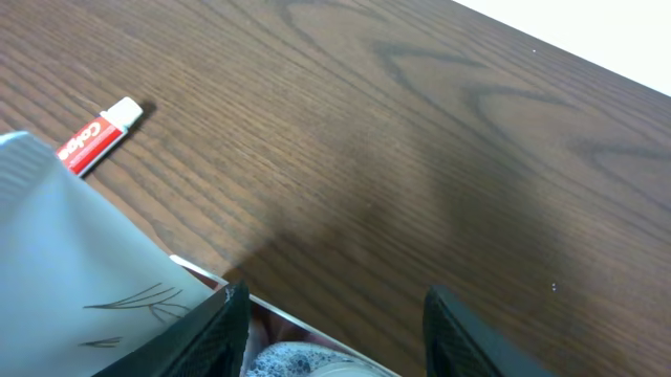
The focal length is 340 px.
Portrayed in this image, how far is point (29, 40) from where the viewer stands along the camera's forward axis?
0.294 m

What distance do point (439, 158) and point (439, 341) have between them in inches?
9.13

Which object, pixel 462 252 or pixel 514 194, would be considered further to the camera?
pixel 514 194

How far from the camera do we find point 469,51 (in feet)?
1.080

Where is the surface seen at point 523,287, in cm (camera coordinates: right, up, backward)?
(14.1, -7.4, -24.9)

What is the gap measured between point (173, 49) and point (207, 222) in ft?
0.547

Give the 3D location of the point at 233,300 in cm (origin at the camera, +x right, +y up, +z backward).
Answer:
(-2.4, -2.7, -8.2)

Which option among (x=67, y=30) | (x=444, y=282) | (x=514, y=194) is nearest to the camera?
(x=444, y=282)

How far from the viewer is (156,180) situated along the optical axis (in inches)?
10.11

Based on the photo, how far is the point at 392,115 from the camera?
0.969ft

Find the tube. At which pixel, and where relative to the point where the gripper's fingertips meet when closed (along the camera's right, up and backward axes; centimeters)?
[92,142], offset (-17.2, 6.6, -14.8)

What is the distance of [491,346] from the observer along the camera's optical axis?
0.062 meters

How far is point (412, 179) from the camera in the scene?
0.899 ft

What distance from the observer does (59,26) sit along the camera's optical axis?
0.991ft

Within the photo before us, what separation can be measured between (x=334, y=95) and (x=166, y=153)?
0.481 ft

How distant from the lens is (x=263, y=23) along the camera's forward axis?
32.2 cm

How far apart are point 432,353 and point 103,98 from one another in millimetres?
314

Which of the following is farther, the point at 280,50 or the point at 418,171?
the point at 280,50
